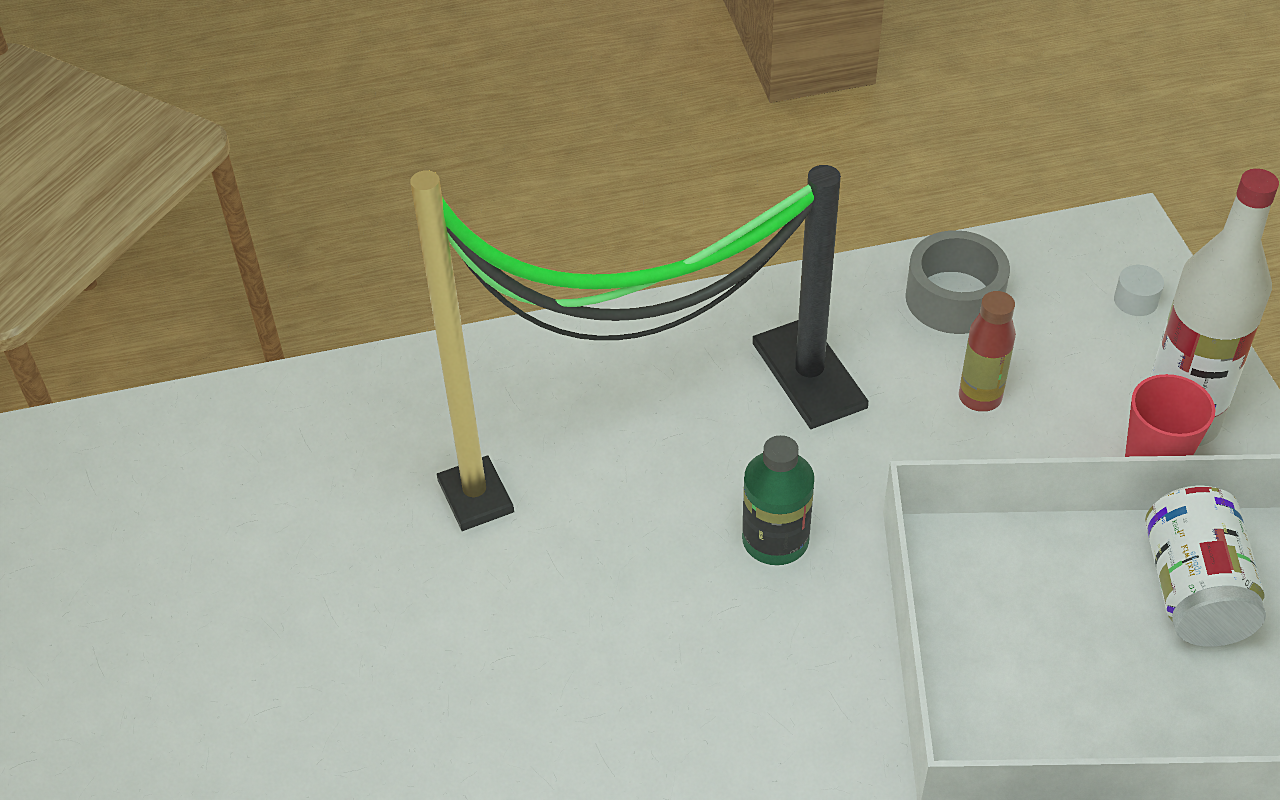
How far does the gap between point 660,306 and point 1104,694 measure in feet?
1.645

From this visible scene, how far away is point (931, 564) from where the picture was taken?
152.6 cm

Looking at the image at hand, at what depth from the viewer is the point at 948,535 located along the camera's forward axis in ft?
5.072

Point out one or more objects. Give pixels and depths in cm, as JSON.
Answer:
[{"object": "bottle", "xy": [1221, 300], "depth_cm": 146.5}]

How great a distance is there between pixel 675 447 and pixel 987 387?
0.983 feet

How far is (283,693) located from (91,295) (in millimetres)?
1409

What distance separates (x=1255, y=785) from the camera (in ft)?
4.400

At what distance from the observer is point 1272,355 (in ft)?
8.347

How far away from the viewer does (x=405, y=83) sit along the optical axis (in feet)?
9.862

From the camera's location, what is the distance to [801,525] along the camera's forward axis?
1499mm

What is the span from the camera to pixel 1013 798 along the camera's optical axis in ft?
4.450

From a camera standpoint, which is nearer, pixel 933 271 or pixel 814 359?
pixel 814 359

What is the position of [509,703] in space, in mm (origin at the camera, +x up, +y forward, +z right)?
(-257, 1448, -110)

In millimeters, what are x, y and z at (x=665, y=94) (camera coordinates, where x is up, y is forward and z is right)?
(530, 2969, 44)

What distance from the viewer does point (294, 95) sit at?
9.816 ft

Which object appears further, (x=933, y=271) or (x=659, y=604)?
(x=933, y=271)

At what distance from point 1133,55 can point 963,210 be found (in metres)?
0.517

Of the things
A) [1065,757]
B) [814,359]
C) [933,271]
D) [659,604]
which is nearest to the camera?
[1065,757]
